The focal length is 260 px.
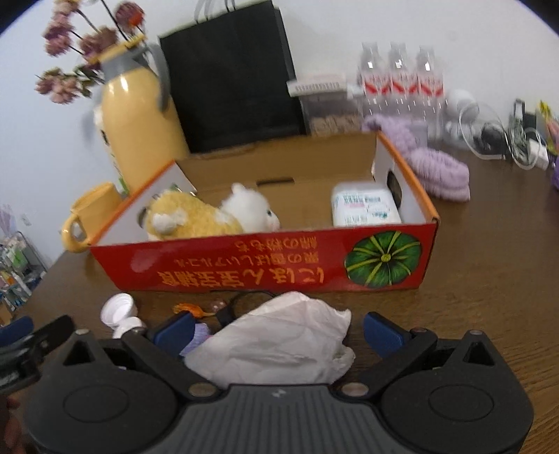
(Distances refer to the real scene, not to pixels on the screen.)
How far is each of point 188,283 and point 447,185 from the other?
31.5 centimetres

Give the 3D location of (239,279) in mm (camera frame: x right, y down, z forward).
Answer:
(-34, 23, 214)

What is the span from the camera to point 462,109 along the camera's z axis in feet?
1.22

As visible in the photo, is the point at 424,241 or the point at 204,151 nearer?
the point at 424,241

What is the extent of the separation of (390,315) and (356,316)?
27 mm

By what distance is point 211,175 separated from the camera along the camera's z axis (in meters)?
0.40

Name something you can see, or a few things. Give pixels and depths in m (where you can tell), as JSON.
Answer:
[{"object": "tissue", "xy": [280, 346]}, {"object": "red box", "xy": [245, 265], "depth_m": 0.201}]

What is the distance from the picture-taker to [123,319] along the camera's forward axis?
211 millimetres

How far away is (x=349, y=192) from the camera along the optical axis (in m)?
0.25

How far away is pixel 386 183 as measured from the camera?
0.28m

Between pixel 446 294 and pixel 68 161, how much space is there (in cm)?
111.3

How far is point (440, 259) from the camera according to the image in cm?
21.7

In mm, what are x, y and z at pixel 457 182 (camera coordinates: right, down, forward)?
(221, -87, 259)

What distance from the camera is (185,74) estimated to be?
40.3 cm

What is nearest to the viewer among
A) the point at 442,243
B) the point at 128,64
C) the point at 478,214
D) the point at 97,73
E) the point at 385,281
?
the point at 385,281

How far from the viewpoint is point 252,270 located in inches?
8.03

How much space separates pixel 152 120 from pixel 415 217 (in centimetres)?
39.6

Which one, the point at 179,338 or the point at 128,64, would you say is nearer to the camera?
the point at 179,338
